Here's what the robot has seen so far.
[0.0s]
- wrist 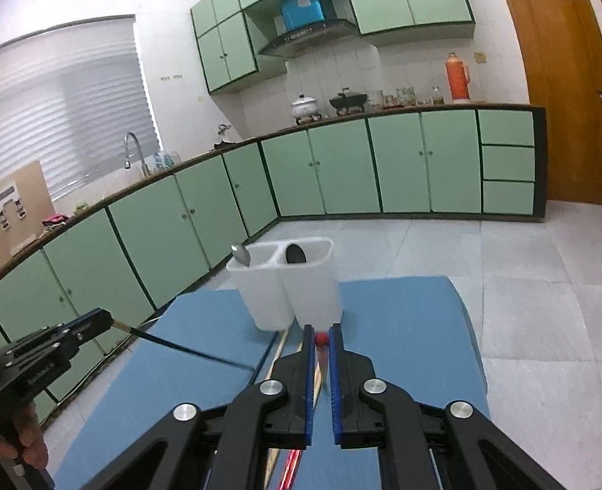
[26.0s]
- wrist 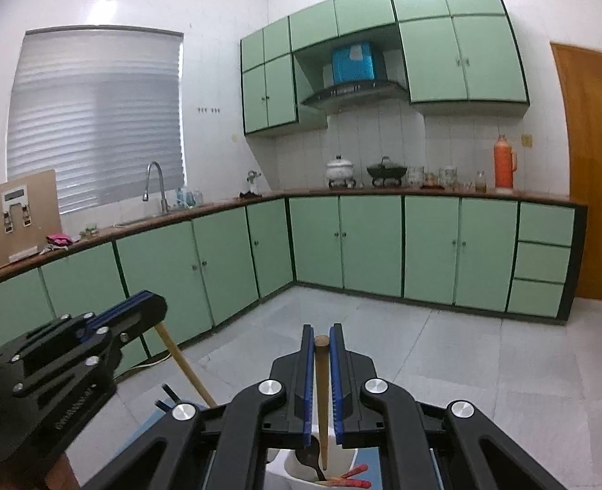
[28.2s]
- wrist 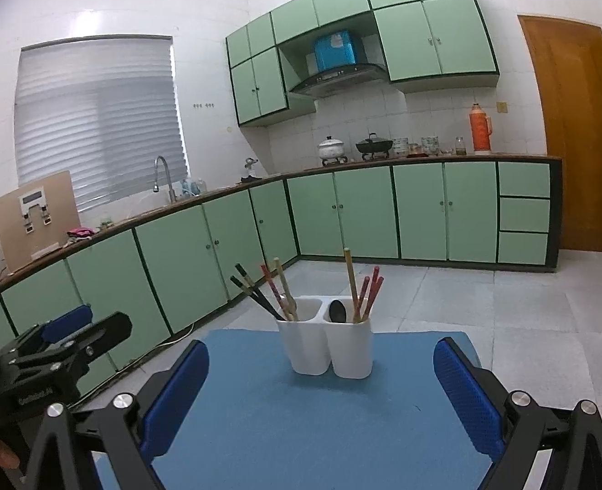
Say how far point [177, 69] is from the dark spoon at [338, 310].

255.7 cm

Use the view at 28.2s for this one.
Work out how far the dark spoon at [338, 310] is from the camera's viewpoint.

44.0 cm

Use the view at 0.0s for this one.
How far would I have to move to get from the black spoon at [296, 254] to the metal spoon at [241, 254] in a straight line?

8.6 cm

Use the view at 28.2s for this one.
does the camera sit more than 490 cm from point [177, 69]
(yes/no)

no

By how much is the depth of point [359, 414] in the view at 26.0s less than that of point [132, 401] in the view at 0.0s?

27.5 cm

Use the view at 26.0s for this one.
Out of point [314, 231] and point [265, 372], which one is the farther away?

point [314, 231]

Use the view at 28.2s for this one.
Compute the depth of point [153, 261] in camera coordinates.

144.3 cm

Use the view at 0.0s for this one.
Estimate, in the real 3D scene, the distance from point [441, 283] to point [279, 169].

201.5 cm

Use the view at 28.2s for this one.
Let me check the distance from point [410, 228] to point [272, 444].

182.2 cm

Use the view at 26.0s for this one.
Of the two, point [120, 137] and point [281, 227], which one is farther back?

point [281, 227]

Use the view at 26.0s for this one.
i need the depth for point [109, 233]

116.7 cm

